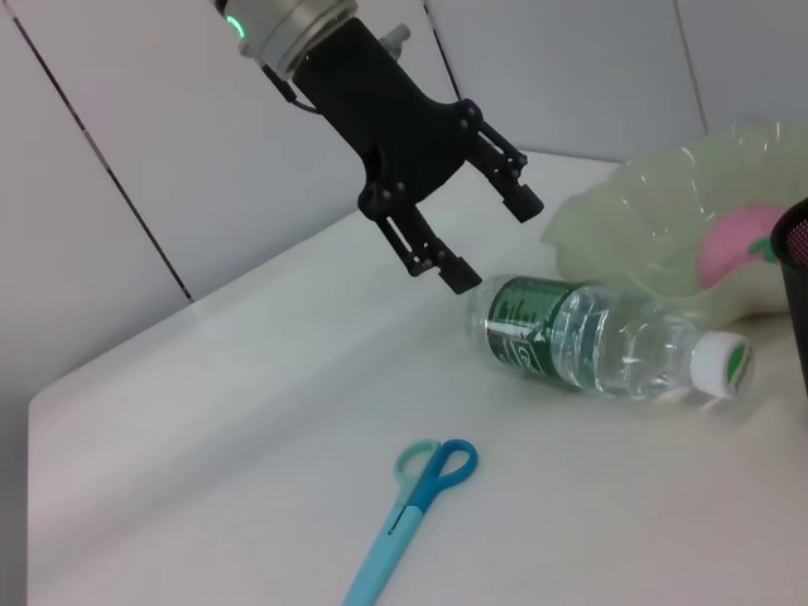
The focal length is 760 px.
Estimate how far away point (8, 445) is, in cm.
82.5
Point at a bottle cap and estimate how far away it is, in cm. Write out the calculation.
Location: (722, 362)
Endpoints: (717, 397), (727, 333)
Size in pixels = sqrt((727 - 717)^2 + (397 - 333)^2) = 65 px
True size: about 3.2 cm
Distance from the camera = focal length * true size / size in pixels = 760 * 3.2 / 65 = 37.4 cm
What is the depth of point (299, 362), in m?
0.639
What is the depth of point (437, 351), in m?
0.568
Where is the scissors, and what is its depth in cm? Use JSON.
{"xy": [419, 489], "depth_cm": 43.1}
